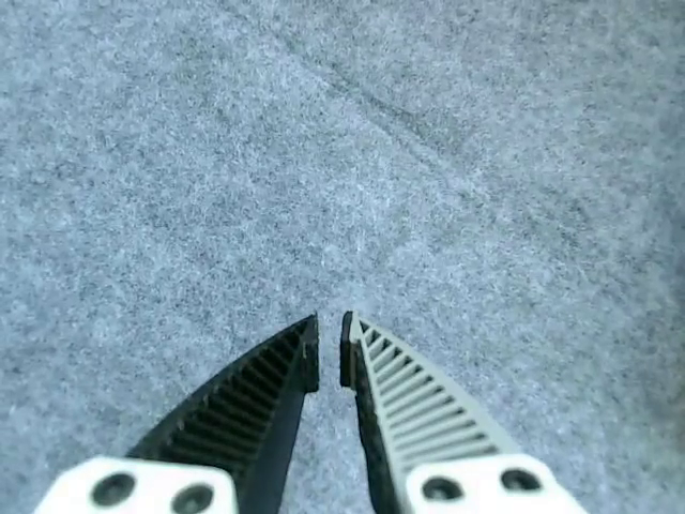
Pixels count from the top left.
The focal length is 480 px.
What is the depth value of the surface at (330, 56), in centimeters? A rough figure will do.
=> Depth: 17 centimeters.
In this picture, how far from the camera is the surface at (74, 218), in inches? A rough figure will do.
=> Somewhere near 6 inches.
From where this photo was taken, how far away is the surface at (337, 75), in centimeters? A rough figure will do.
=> About 17 centimeters from the camera.
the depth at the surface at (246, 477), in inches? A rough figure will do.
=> Roughly 3 inches from the viewpoint.
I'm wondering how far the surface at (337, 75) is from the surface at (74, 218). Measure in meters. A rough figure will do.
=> It's about 0.10 meters.
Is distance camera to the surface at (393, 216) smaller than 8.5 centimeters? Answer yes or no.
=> no
